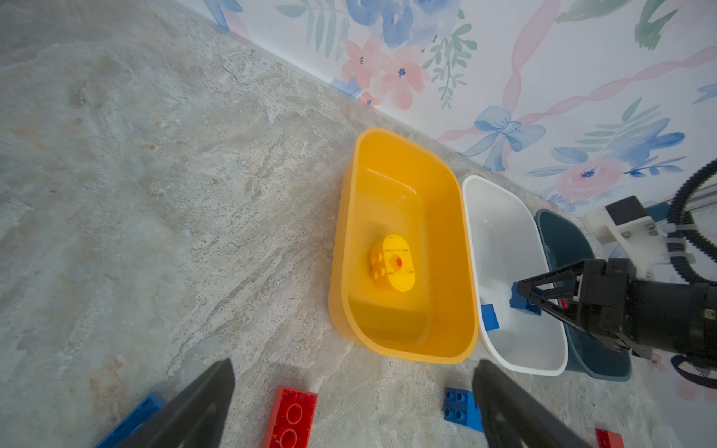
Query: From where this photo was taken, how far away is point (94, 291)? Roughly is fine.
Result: 19cm
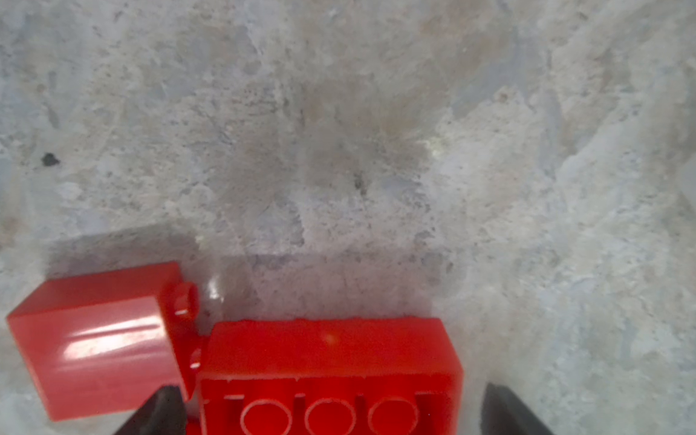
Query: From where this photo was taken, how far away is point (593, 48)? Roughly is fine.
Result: 10cm
